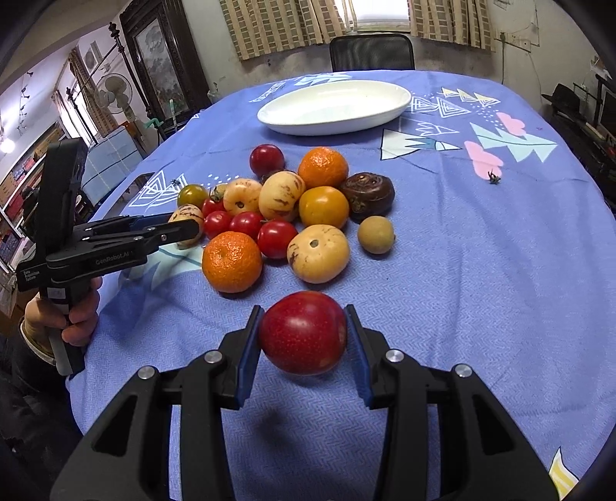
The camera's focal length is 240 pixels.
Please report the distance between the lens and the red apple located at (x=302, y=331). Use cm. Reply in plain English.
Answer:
The z-distance from the camera to the red apple located at (x=302, y=331) is 9 centimetres.
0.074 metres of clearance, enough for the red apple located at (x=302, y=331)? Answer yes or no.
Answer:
yes
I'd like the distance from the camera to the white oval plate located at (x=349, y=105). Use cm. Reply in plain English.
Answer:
From the viewpoint of this photo, the white oval plate located at (x=349, y=105) is 36 centimetres away.
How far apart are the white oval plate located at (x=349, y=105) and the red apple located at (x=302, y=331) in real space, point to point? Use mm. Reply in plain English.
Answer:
The direct distance between the white oval plate located at (x=349, y=105) and the red apple located at (x=302, y=331) works out to 412 millimetres.
